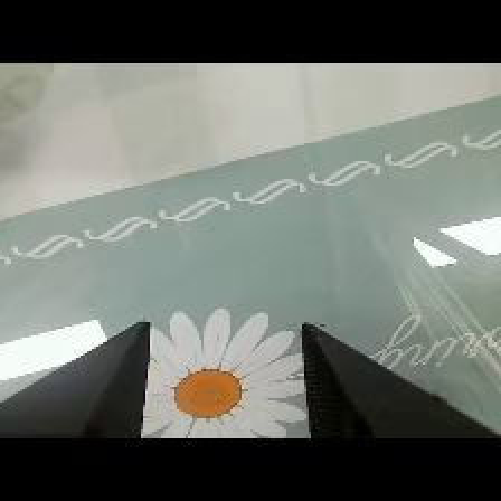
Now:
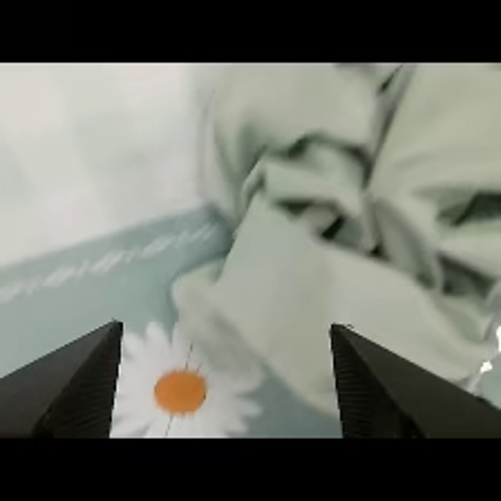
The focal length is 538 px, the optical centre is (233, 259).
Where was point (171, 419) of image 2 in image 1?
[193, 422]
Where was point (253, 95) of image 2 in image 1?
out of view
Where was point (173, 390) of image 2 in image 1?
[198, 391]
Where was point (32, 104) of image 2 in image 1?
out of view
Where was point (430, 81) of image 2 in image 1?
out of view
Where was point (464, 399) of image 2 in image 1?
on the gripper
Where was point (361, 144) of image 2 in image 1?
out of view
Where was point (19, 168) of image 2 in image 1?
out of view
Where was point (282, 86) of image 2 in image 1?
out of view
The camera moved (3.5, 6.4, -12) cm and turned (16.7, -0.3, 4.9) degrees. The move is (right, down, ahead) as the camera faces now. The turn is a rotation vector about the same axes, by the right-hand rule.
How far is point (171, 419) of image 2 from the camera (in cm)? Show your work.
Match in image 1: (193, 422)
Lens distortion: small
Corrected for the turn = (193, 422) rotated by (-16.7, 0.3, -4.9) degrees = (214, 619)
Parallax in y = 619 - 419 = 200 px
Pixels from centre = 619 - 259 = 360 px
Depth = (focal length * move down - pixels from centre * move ahead) / parallax = (538 * 6.4 - 360 * (-12)) / 200 = (3443.2 - (-4320)) / 200 = 7763.2 / 200 = 38.8 cm
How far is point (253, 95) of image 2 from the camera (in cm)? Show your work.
Match in image 1: out of view, so can't triangulate
Depth ≈ 35.0 cm
